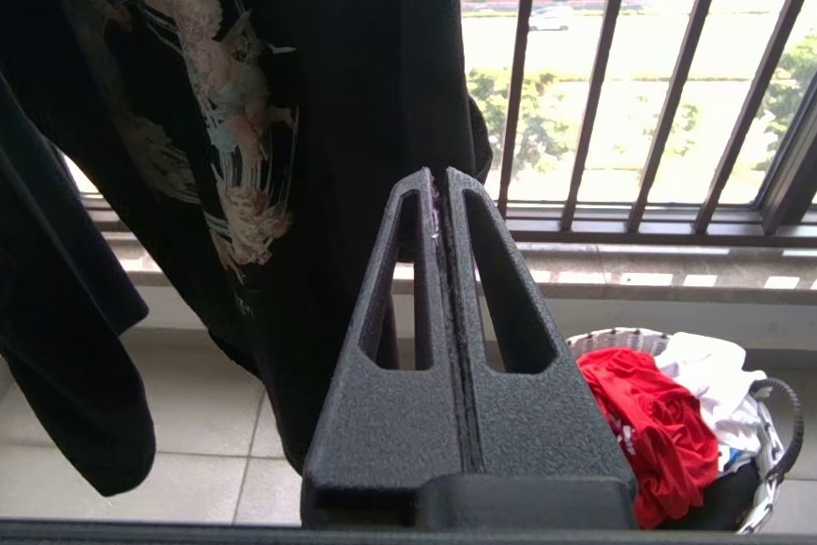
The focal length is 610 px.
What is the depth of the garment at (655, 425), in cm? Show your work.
Physical span ≈ 24.1 cm
Endpoints: (626, 348), (687, 510)
Span in pixels = √((687 - 626)² + (510 - 348)²) = 173 px
Depth = focal length · physical span / span in pixels = 610 · 24.1 / 173 = 85.0 cm
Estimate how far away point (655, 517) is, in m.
0.746
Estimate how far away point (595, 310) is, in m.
1.180
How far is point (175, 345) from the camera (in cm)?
138.4
